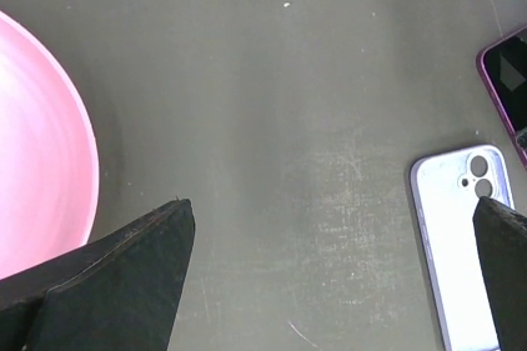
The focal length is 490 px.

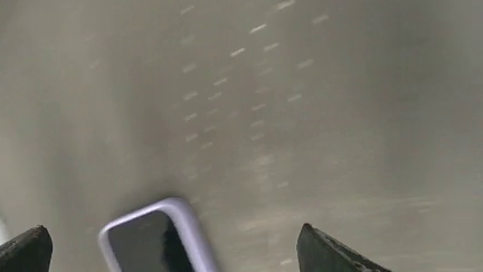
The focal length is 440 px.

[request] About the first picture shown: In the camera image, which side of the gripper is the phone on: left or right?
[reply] right
